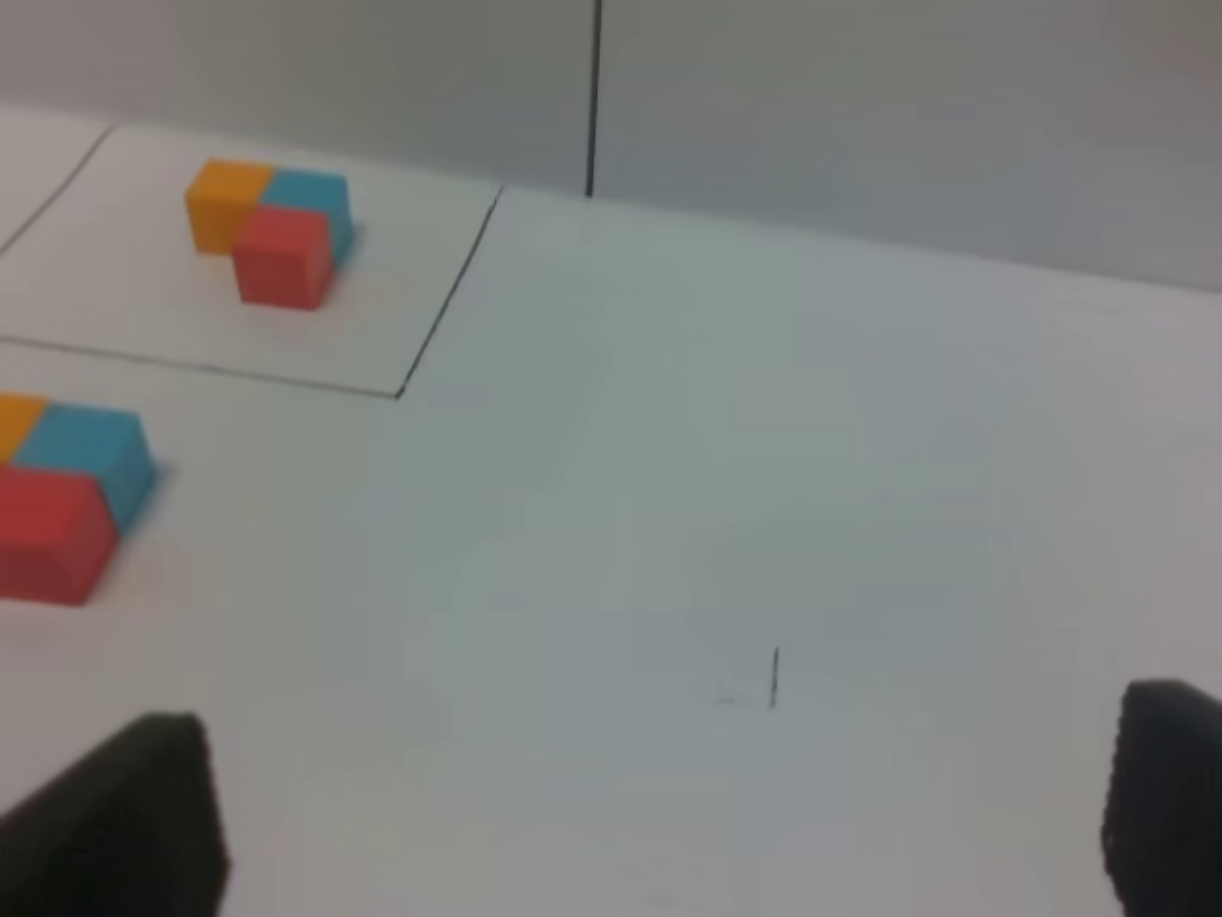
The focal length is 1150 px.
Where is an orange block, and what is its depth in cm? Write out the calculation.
Position in the image: (226, 190)
Endpoints: (195, 245), (241, 164)
Size in the image = sqrt((241 - 195)^2 + (245 - 164)^2) = 93 px
True size ≈ 5.4 cm
Distance from the camera = focal length * true size / size in the image = 1150 * 5.4 / 93 = 66.8 cm
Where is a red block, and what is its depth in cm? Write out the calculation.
Position in the image: (58, 530)
Endpoints: (59, 472), (59, 602)
Size in the image = 602 - 472 = 130 px
True size ≈ 5.4 cm
Distance from the camera = focal length * true size / size in the image = 1150 * 5.4 / 130 = 47.8 cm
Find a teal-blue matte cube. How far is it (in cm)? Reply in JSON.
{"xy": [100, 444], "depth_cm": 50.1}
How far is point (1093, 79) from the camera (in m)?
0.638
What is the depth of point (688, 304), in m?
0.666
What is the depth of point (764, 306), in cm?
66.9
